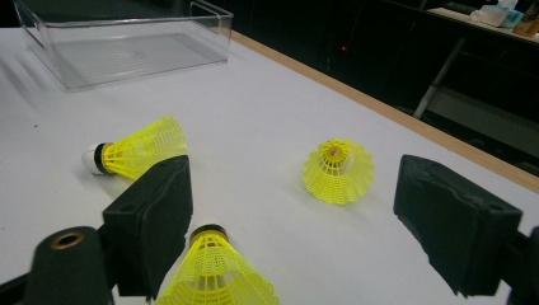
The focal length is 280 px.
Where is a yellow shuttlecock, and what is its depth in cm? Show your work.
Pixel: (340, 168)
Opposite edges: (304, 171), (373, 171)
Apparent size = 373 − 304 = 69 px
Physical size ≈ 6.4 cm
Distance from the camera = focal length × physical size ÷ apparent size = 280 × 6.4 ÷ 69 = 26.0 cm
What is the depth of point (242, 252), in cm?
20.8
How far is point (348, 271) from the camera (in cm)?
21.1
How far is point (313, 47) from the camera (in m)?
1.611
